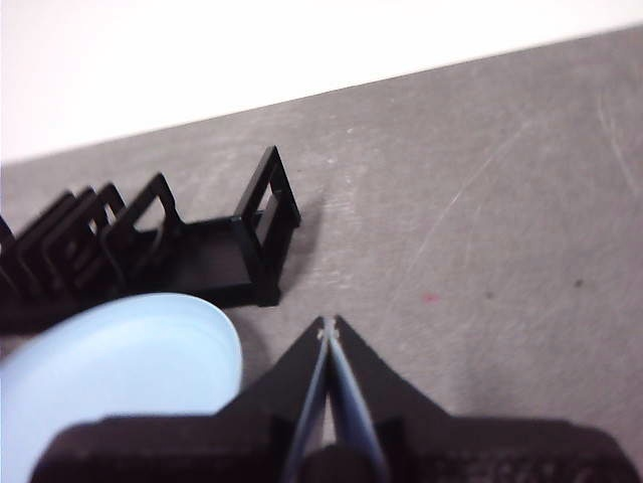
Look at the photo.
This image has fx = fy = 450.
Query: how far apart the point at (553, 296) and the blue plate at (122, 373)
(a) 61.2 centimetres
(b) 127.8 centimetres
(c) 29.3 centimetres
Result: (c)
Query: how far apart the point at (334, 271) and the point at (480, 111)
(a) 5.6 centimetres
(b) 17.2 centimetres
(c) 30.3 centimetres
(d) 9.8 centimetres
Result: (c)
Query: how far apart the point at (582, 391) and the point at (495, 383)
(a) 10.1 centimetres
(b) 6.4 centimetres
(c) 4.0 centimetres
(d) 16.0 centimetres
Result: (c)
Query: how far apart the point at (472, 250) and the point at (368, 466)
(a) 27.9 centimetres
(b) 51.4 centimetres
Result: (a)
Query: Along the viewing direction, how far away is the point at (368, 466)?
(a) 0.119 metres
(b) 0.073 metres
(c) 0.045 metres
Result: (b)
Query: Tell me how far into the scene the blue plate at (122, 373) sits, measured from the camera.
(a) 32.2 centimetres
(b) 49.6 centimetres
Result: (a)
